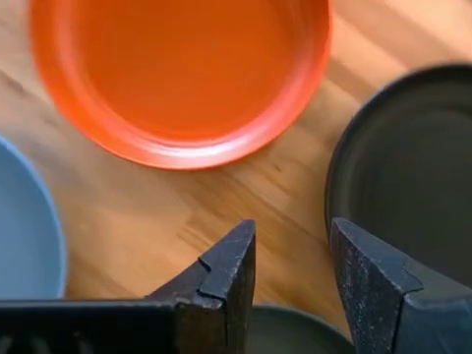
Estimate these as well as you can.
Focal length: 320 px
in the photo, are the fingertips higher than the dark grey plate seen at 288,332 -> Yes
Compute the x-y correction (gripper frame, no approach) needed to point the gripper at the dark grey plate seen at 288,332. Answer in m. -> Right by 0.006 metres, then down by 0.128 metres
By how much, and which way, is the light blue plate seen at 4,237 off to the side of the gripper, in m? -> Left by 0.201 metres
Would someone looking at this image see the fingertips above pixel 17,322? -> Yes
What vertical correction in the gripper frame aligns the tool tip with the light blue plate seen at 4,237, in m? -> Down by 0.066 metres
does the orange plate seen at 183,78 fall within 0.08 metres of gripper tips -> No
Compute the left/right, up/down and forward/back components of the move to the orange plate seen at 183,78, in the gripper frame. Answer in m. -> Left by 0.070 metres, then up by 0.042 metres, then forward by 0.147 metres
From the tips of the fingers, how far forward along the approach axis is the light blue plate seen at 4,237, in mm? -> About 104 millimetres
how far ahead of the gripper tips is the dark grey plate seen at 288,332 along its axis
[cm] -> About 7.8 centimetres
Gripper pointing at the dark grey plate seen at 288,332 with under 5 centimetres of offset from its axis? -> No
